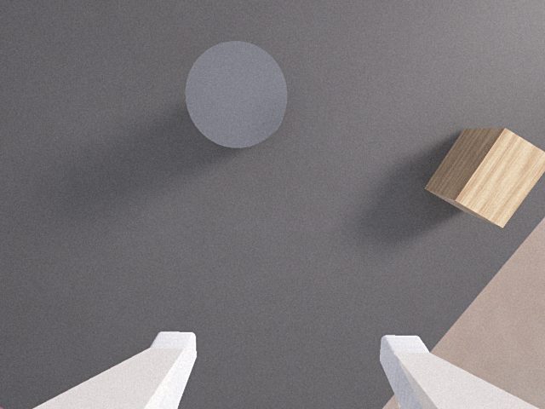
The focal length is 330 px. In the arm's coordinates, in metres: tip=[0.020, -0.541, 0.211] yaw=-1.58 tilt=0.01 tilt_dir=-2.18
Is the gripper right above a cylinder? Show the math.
Cylinder: pixel (236, 95)
Where the gripper would land: (281, 205)
Error right in the image ~ -0.020 m
Error up in the image ~ 0.062 m
Image right, in the arm's axes = (cos(yaw), sin(yaw)) = (cos(-1.58), sin(-1.58)) = (-0.009, -1.000)
Image up, in the arm's axes = (-sin(yaw), cos(yaw)) = (1.000, -0.009)
Move = error right * image right + error up * image up = -0.020 * (-0.009, -1.000) + 0.062 * (1.000, -0.009) = (0.062, 0.019) m
New position = tip + move = (0.020, -0.541) + (0.062, 0.019) = (0.082, -0.522) m
Distance to move = sqrt(0.062**2 + 0.019**2) = 0.065 m
Lined up (within 0.02 m)? 0.065 >= 0.02, so no
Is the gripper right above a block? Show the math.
Block: pixel (488, 173)
Where the gripper would land: (281, 205)
Error right in the image ~ 0.110 m
Error up in the image ~ 0.027 m
Image right, in the arm's axes = (cos(yaw), sin(yaw)) = (cos(-1.58), sin(-1.58)) = (-0.009, -1.000)
Image up, in the arm's axes = (-sin(yaw), cos(yaw)) = (1.000, -0.009)
Move = error right * image right + error up * image up = 0.110 * (-0.009, -1.000) + 0.027 * (1.000, -0.009) = (0.026, -0.110) m
New position = tip + move = (0.020, -0.541) + (0.026, -0.110) = (0.046, -0.651) m
Distance to move = sqrt(0.026**2 + (-0.110)**2) = 0.113 m
Lined up (within 0.02 m)? 0.113 >= 0.02, so no
